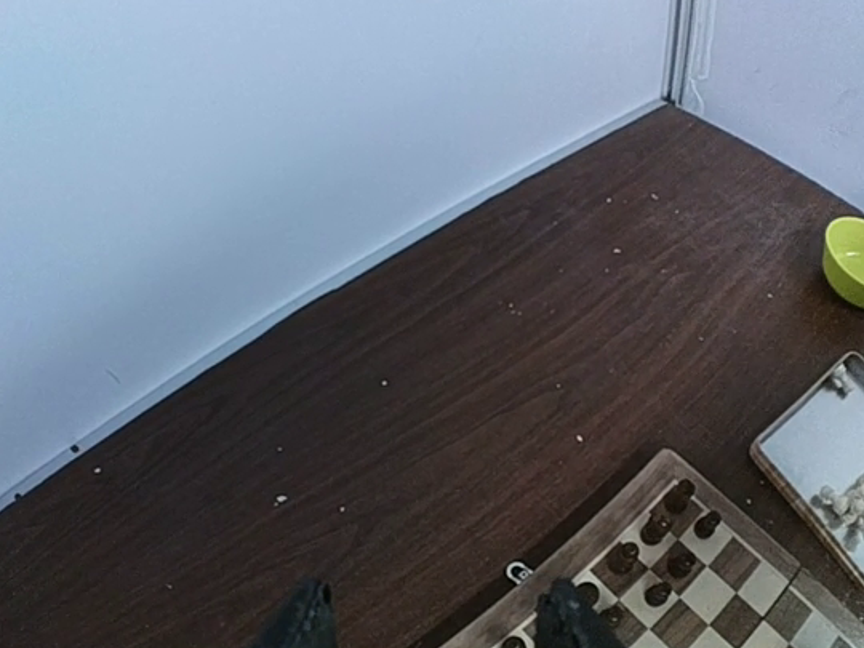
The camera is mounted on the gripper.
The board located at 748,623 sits 32.3 cm from the gripper's fingertips.
